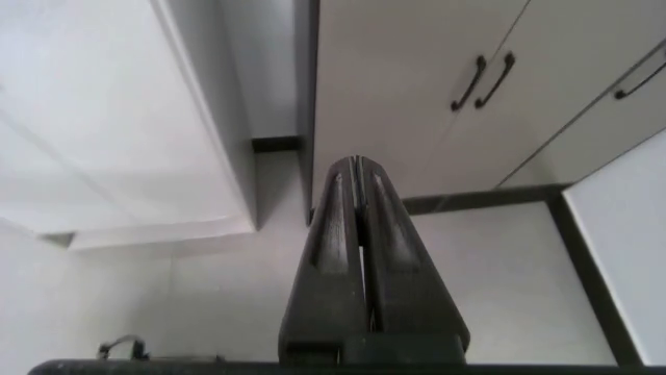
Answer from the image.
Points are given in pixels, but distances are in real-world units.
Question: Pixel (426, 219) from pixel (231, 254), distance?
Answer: about 62.1cm

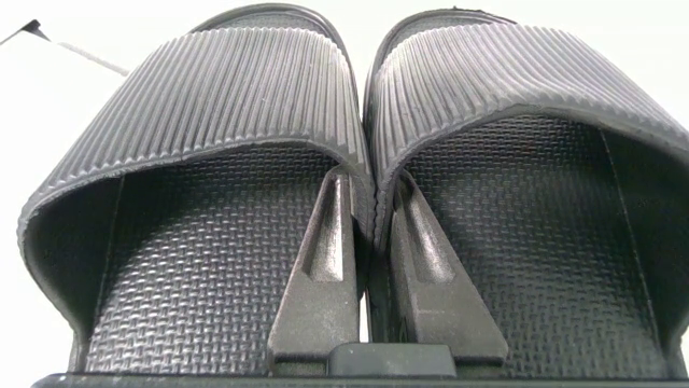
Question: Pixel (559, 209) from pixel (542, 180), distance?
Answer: about 1.6cm

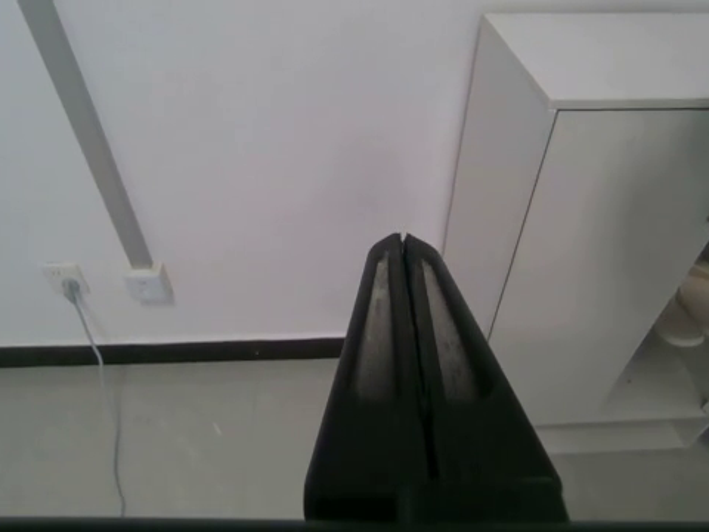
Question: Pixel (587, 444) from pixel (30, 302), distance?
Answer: about 118.0cm

